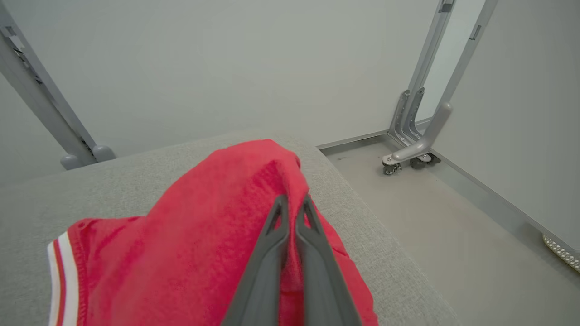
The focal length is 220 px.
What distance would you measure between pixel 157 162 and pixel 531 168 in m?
0.727

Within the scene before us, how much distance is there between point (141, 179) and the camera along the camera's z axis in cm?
28.8

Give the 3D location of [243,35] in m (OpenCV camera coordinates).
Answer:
(-0.105, -0.333, 0.502)

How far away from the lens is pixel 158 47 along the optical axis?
0.462 m

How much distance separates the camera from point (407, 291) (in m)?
0.177

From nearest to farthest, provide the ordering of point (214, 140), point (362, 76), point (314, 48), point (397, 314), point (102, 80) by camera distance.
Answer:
point (397, 314), point (214, 140), point (102, 80), point (314, 48), point (362, 76)

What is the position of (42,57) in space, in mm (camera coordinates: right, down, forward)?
(-477, -239, 402)

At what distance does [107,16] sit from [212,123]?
0.290m

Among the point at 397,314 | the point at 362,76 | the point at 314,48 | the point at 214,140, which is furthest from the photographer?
the point at 362,76

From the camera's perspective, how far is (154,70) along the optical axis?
48.7 centimetres

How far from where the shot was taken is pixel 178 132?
596mm

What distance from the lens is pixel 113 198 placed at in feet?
0.851

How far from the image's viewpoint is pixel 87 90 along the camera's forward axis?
0.464 m

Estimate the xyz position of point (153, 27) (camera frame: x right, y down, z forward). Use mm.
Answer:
(-273, -310, 439)

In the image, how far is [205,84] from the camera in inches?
21.31

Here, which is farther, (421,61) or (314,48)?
(421,61)

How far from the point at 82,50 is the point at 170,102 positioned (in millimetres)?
179

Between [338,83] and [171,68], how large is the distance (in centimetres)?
44.7

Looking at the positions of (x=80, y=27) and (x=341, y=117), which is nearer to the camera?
(x=80, y=27)

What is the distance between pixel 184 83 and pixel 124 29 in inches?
5.61

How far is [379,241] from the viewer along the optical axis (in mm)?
212

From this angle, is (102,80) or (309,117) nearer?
(102,80)
